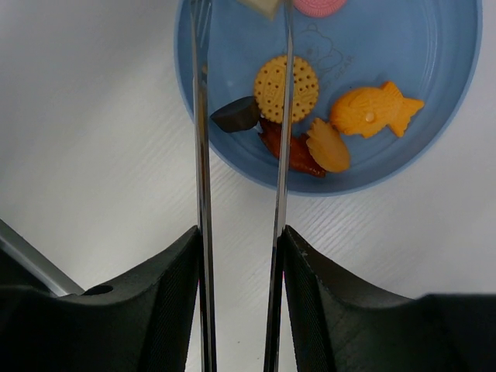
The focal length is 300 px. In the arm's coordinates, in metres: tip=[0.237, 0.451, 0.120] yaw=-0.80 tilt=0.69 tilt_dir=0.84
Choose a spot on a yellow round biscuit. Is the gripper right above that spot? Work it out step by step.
Yellow round biscuit: pixel (270, 89)
Where the gripper would land: (249, 189)
Offset right in the image ≈ 0.015 m
Offset up in the image ≈ 0.077 m
Image right, in the arm's axes = (cos(yaw), sin(yaw)) = (cos(-0.80), sin(-0.80)) = (0.697, -0.717)
Image up, in the arm's axes = (-sin(yaw), cos(yaw)) = (0.717, 0.697)
Move = offset right · image right + offset up · image up = 0.015 · (0.697, -0.717) + 0.077 · (0.717, 0.697) = (0.066, 0.043) m
New position = tip + move = (0.237, 0.451) + (0.066, 0.043) = (0.303, 0.494) m
Length of the move = √(0.066² + 0.043²) = 0.079 m
Lined up (within 0.02 m)? 0.079 ≥ 0.02, so no
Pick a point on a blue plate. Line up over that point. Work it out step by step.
Blue plate: pixel (434, 46)
Where the gripper would land: (249, 189)
Offset right in the image ≈ 0.129 m
Offset up in the image ≈ 0.108 m
Image right, in the arm's axes = (cos(yaw), sin(yaw)) = (cos(-0.80), sin(-0.80)) = (0.697, -0.717)
Image up, in the arm's axes = (-sin(yaw), cos(yaw)) = (0.717, 0.697)
Move = offset right · image right + offset up · image up = 0.129 · (0.697, -0.717) + 0.108 · (0.717, 0.697) = (0.167, -0.017) m
New position = tip + move = (0.237, 0.451) + (0.167, -0.017) = (0.404, 0.434) m
Length of the move = √(0.167² + (-0.017)²) = 0.168 m
Lined up already (within 0.02 m)? 0.168 ≥ 0.02, so no
